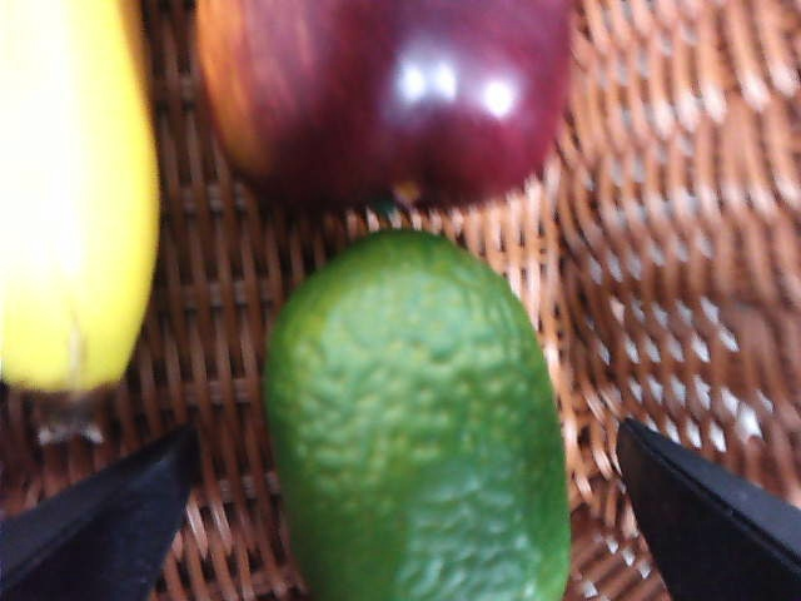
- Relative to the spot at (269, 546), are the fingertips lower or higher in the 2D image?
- In the 2D image, the fingertips appear higher than the spot at (269, 546).
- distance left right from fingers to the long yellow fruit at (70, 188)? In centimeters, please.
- For the long yellow fruit at (70, 188): 5.4 cm left.
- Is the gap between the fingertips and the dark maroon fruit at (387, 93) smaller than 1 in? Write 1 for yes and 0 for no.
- 0
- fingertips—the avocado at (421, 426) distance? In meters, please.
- I estimate 0.035 m.
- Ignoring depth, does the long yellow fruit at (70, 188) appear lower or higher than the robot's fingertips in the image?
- The long yellow fruit at (70, 188) is higher in the image.
